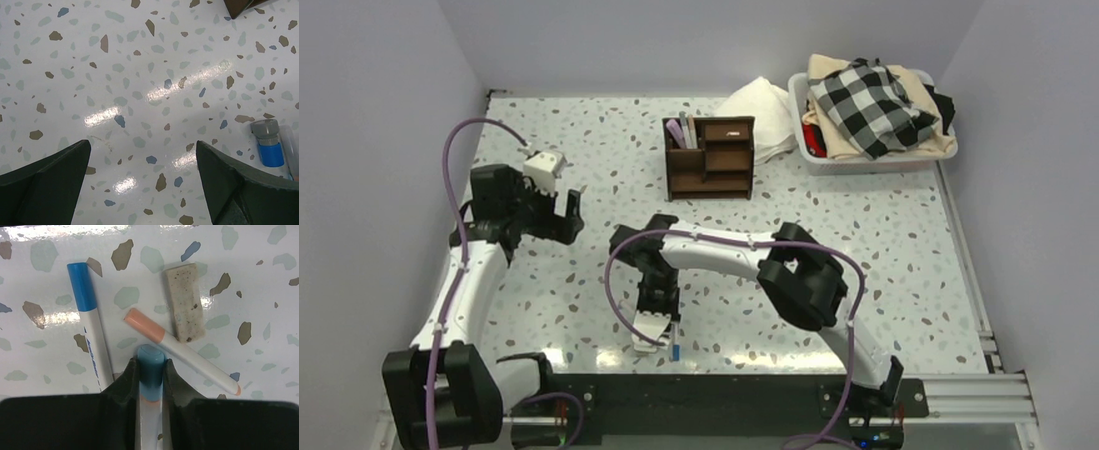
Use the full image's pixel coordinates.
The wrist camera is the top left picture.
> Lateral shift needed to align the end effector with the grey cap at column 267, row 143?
right by 17.4cm
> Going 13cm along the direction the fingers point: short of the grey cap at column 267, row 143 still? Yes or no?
no
